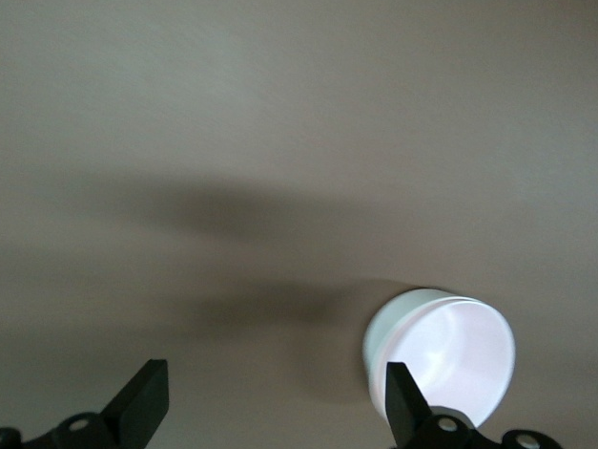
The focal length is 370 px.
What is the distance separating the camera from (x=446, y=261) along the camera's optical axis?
312 mm

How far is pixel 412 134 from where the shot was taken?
0.910 feet

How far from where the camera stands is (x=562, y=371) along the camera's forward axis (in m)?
0.376

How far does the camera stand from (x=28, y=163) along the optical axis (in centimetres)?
23.0

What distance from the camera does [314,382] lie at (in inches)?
12.41

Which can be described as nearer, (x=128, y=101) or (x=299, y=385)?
(x=128, y=101)

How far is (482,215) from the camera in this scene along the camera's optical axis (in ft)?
1.012

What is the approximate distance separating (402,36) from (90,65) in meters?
0.205

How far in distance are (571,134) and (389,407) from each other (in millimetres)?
294

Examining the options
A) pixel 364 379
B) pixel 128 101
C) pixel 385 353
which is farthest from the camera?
pixel 364 379

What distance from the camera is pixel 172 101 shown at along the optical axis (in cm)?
23.7

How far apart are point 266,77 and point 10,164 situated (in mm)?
169

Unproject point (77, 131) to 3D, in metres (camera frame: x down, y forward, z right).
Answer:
(-0.058, 0.230, -0.138)

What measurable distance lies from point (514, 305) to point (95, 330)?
356mm

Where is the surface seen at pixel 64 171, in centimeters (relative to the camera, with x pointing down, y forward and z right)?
(-3.4, 23.4, -14.9)

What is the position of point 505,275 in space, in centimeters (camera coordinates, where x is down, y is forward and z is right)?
(4.6, 33.0, 18.7)

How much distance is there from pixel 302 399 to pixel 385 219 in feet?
0.560

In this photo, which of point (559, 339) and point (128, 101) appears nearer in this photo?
point (128, 101)

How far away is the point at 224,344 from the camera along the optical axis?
28.9 cm

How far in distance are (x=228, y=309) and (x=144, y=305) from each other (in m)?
0.060

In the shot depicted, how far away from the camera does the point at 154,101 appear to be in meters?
0.235

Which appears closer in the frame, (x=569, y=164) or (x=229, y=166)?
(x=229, y=166)

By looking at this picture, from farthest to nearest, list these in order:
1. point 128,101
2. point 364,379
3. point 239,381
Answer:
1. point 364,379
2. point 239,381
3. point 128,101
